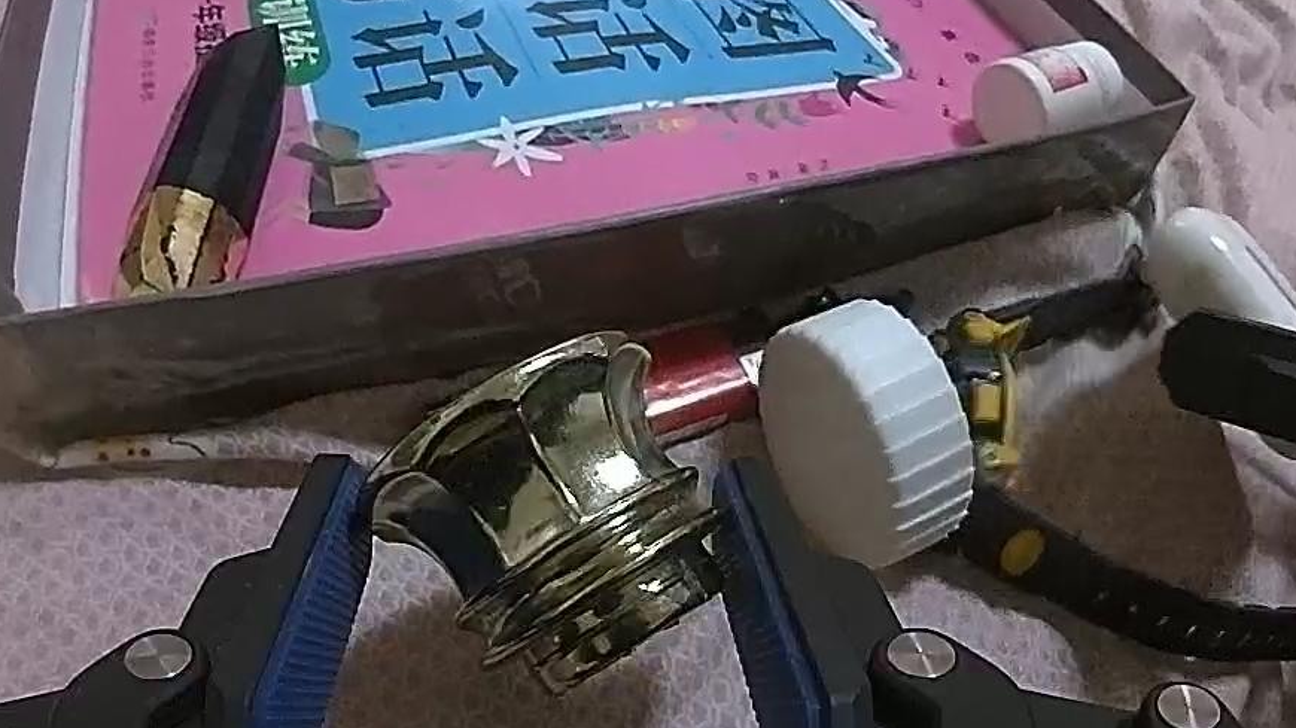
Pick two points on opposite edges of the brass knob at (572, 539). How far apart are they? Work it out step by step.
Real size ≈ 3.6 cm
Edges: (474, 386), (639, 644)
Apparent size = √((639 − 474)² + (644 − 386)²) = 306 px
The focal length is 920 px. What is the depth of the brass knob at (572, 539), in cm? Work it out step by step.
Distance from the camera = focal length × real size / apparent size = 920 × 3.6 / 306 = 10.8 cm
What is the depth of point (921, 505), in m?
0.143
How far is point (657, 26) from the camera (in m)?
0.258
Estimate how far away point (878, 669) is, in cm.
7.5
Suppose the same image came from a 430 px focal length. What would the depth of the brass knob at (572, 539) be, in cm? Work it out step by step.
Distance from the camera = focal length × real size / apparent size = 430 × 3.6 / 306 = 5.1 cm
